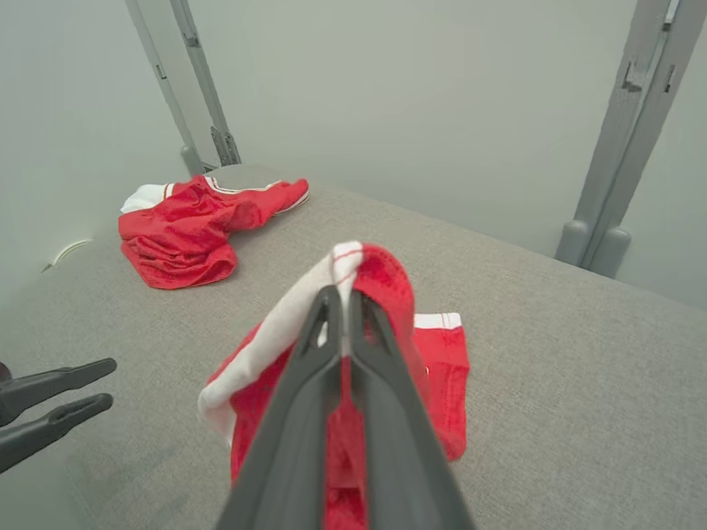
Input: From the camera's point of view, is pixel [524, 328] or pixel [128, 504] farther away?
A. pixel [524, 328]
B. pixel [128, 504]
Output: A. pixel [524, 328]
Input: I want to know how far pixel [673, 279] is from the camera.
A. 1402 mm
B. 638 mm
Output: B. 638 mm
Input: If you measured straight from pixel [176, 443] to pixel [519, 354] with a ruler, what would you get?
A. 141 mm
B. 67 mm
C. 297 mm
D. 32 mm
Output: C. 297 mm
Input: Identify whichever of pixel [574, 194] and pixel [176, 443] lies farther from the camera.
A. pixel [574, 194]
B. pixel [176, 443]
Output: A. pixel [574, 194]
